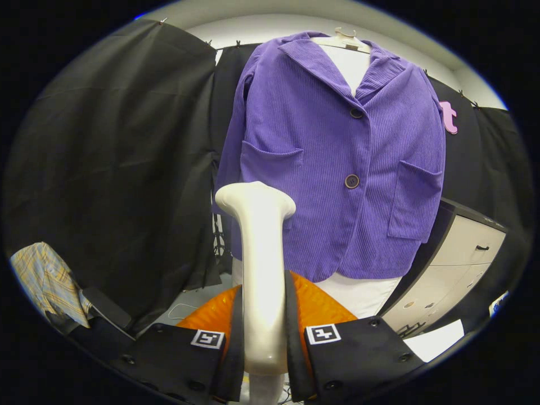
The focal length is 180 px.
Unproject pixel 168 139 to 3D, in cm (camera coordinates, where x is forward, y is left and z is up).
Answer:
(76.6, 50.1, 36.3)

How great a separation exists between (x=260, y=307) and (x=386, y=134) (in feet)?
1.05

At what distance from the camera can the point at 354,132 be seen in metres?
0.25

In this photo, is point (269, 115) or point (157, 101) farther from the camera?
point (157, 101)

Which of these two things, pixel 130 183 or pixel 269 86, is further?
pixel 130 183

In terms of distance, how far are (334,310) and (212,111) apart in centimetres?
126.7

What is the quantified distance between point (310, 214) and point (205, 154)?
981 mm

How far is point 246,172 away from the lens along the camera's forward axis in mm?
303

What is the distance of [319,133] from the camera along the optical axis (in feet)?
0.89

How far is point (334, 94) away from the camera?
23.8 centimetres

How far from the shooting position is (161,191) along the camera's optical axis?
0.81 meters

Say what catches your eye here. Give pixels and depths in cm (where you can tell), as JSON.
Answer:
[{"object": "purple corduroy jacket", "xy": [336, 152], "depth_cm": 26.8}, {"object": "hanger", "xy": [344, 39]}, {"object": "white garment steamer", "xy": [258, 253], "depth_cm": 13.0}, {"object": "drawer cabinet", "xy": [457, 259]}]

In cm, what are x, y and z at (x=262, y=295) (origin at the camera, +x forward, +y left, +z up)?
(10.3, 0.5, -6.7)

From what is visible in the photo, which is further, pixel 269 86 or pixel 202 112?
pixel 202 112

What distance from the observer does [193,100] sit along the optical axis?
83.2 cm

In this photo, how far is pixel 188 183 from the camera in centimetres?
98.2

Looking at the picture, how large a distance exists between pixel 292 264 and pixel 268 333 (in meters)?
0.25

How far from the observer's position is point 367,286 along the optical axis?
289 mm
